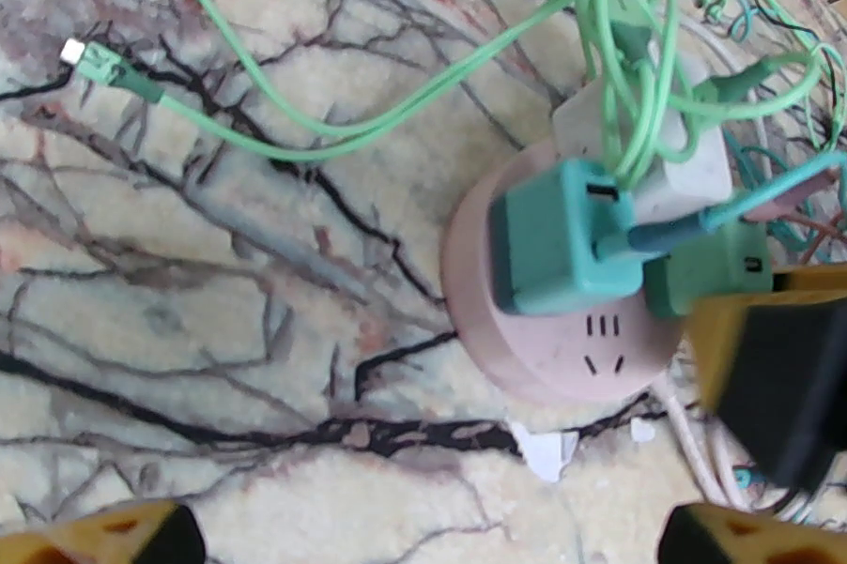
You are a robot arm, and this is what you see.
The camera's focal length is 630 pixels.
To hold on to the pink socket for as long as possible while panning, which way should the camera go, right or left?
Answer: right
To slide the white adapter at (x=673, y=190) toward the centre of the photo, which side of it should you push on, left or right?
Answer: right
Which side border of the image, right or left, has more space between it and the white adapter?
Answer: left
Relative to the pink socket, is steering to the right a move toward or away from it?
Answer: toward
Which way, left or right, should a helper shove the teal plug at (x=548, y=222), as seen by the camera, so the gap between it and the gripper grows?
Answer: right
